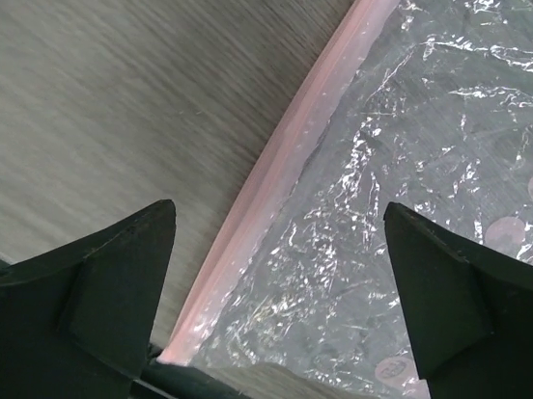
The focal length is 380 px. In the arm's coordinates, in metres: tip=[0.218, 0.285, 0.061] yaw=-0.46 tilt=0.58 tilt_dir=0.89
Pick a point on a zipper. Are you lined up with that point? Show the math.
Zipper: at (293, 119)
Where the gripper would land: (266, 174)
Gap right in the image ≈ 0.013 m
Gap up in the image ≈ 0.029 m
Image right, in the arm's axes = (cos(yaw), sin(yaw)) = (cos(-0.46), sin(-0.46)) = (0.896, -0.444)
Image up, in the arm's axes = (-sin(yaw), cos(yaw)) = (0.444, 0.896)
Move = gap right * image right + gap up * image up = 0.013 * (0.896, -0.444) + 0.029 * (0.444, 0.896) = (0.025, 0.020) m
New position = tip + move = (0.218, 0.285) + (0.025, 0.020) = (0.243, 0.305) m
Length of the move = sqrt(0.025^2 + 0.020^2) = 0.032 m
Lined up (within 0.02 m)? 0.032 >= 0.02, so no
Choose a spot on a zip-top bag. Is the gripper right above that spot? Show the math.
Zip-top bag: at (438, 177)
Where the gripper would land: (266, 174)
Gap right in the image ≈ 0.096 m
Gap up in the image ≈ -0.006 m
Image right, in the arm's axes = (cos(yaw), sin(yaw)) = (cos(-0.46), sin(-0.46)) = (0.896, -0.444)
Image up, in the arm's axes = (-sin(yaw), cos(yaw)) = (0.444, 0.896)
Move = gap right * image right + gap up * image up = 0.096 * (0.896, -0.444) + (-0.006) * (0.444, 0.896) = (0.083, -0.048) m
New position = tip + move = (0.218, 0.285) + (0.083, -0.048) = (0.301, 0.237) m
Length of the move = sqrt(0.083^2 + (-0.048)^2) = 0.096 m
Lined up (within 0.02 m)? 0.096 >= 0.02, so no
